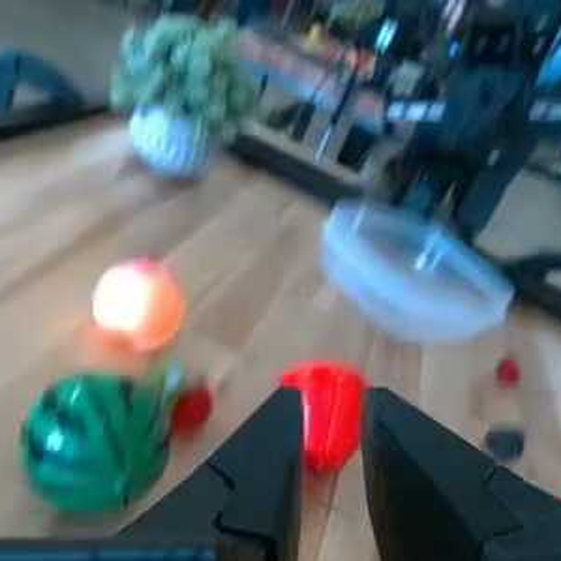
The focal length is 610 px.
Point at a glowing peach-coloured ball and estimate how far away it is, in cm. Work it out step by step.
Position in the image: (139, 304)
Edges: (100, 277), (181, 325)
Apparent size = √((181 − 100)² + (325 − 277)²) = 94 px
Real size ≈ 5.5 cm
Distance from the camera = focal length × real size / apparent size = 610 × 5.5 / 94 = 35.7 cm
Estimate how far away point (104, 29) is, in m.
4.560
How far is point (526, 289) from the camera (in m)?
0.724
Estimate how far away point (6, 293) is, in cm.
36.2
